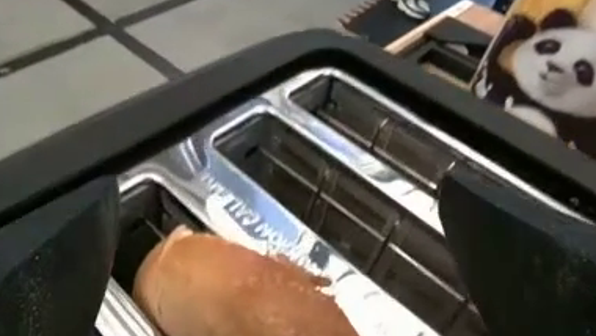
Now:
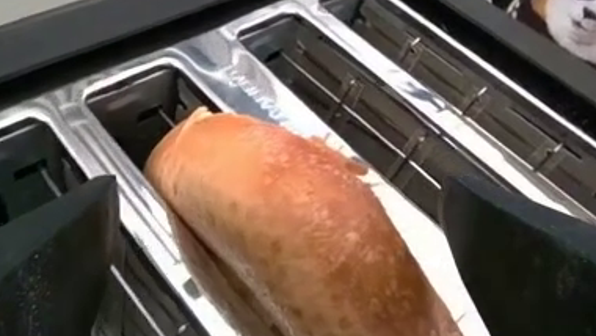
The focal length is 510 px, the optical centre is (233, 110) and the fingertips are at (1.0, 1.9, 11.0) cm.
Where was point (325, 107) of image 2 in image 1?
[307, 194]
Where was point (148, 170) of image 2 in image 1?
[136, 288]
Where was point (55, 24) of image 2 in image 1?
[43, 155]
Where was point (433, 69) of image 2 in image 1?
[405, 147]
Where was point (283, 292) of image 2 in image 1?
out of view
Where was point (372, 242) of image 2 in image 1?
out of view
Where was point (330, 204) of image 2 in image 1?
[296, 323]
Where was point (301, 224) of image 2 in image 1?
out of view
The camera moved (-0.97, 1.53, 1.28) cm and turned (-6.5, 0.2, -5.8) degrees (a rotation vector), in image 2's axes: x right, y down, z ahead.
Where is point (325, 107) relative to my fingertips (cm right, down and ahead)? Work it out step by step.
Same point in image 1: (307, 194)
Lens distortion: small
Without the rotation = (307, 194) rotated by (6.5, -0.2, 5.8) degrees = (298, 142)
Disparity in y = 142 - 107 = 35 px
Pixels from centre = 142 - 110 = 32 px
Depth = (focal length * move down - pixels from centre * move ahead) / disparity = (510 * 1.53 - 32 * 1.28) / 35 = (780.3 - 40.96) / 35 = 739.34 / 35 = 21.1 cm
Right of the camera = (x - centre x) * depth / focal length = (325 - 233) * 21.1 / 510 = 3.8 cm
Down from the camera = (y - centre y) * depth / focal length = (107 - 110) * 21.1 / 510 = -0.1 cm
Offset = (right, down, depth) - fingertips = (3.8, -0.1, 21.1) - (1.0, 1.9, 11.0) = (2.8, -2.0, 10.1) cm
Between the fingers? no
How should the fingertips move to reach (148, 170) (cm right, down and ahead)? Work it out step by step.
Same point in image 1: (136, 288)
Lens distortion: small
Without the rotation = (136, 288) rotated by (6.5, -0.2, 5.8) degrees = (123, 215)
Disparity in y = 215 - 170 = 45 px
Pixels from centre = 215 - 110 = 105 px
Depth = (focal length * move down - pixels from centre * move ahead) / disparity = (510 * 1.53 - 105 * 1.28) / 45 = (780.3 - 134.4) / 45 = 645.9 / 45 = 14.4 cm
Right of the camera = (x - centre x) * depth / focal length = (148 - 233) * 14.4 / 510 = -2.4 cm
Down from the camera = (y - centre y) * depth / focal length = (170 - 110) * 14.4 / 510 = 1.7 cm
Offset = (right, down, depth) - fingertips = (-2.4, 1.7, 14.4) - (1.0, 1.9, 11.0) = (-3.4, -0.2, 3.4) cm
Between the fingers? no
